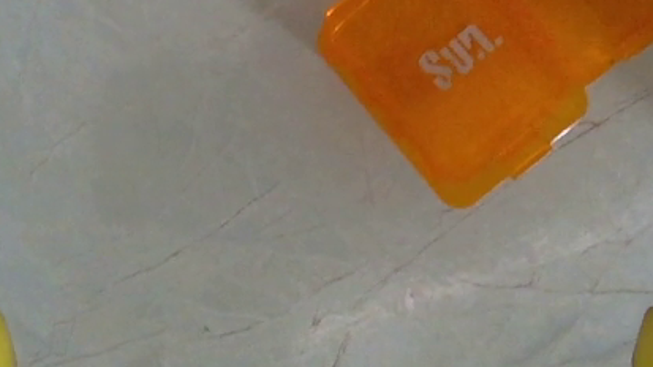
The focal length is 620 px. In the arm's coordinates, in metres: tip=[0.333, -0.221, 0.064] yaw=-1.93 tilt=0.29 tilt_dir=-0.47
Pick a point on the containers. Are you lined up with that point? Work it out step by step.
Containers: at (509, 18)
Going straight down, the gripper lands at: (315, 230)
Gap right in the picture: about 0.032 m
Gap up in the picture: about 0.047 m
Picture right, in the arm's axes = (cos(yaw), sin(yaw)) = (cos(-1.93), sin(-1.93)) = (-0.352, -0.936)
Picture up, in the arm's axes = (-sin(yaw), cos(yaw)) = (0.936, -0.352)
Move = gap right * picture right + gap up * picture up = 0.032 * (-0.352, -0.936) + 0.047 * (0.936, -0.352) = (0.033, -0.046) m
New position = tip + move = (0.333, -0.221) + (0.033, -0.046) = (0.366, -0.267) m
Length of the move = sqrt(0.033^2 + (-0.046)^2) = 0.057 m
Lined up (within 0.02 m)? 0.057 >= 0.02, so no
